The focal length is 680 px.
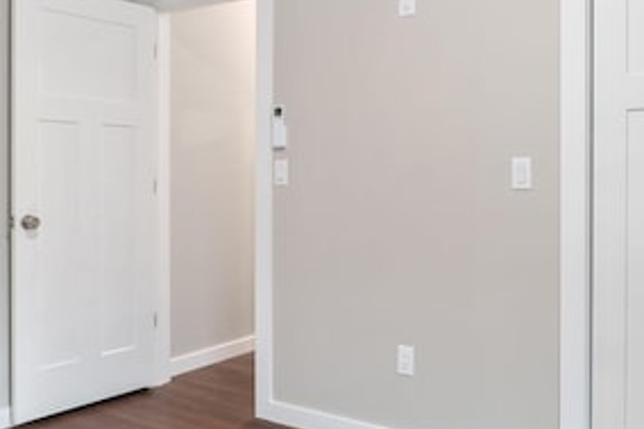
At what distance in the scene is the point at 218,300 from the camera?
4.41 metres

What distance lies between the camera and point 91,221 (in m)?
3.49

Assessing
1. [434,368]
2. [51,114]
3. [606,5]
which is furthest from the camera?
[51,114]

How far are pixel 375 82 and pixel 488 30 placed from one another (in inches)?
21.5

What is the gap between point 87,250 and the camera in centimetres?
348

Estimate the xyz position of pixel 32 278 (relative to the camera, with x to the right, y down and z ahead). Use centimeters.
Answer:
(-134, 28, 327)

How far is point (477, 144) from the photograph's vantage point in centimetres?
261

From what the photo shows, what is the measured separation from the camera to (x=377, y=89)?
9.47ft

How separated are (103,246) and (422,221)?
1.71 m

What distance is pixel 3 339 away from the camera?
3271mm

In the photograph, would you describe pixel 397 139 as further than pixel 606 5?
Yes

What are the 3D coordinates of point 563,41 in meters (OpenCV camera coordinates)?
(0.87, -0.62, 2.37)

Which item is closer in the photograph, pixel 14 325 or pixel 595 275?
pixel 595 275

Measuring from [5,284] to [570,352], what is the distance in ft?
8.21

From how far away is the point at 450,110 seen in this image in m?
2.68

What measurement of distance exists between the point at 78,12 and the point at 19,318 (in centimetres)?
148

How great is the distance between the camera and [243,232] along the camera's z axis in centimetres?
458

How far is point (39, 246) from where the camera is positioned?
10.8ft

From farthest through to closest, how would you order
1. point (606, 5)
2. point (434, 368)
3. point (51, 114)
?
point (51, 114)
point (434, 368)
point (606, 5)

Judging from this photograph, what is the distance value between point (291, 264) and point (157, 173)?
1085mm

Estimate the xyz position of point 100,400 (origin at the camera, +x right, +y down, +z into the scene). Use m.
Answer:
(-1.12, 0.94, 3.61)

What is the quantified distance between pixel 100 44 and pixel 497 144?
208 cm

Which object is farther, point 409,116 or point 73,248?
point 73,248
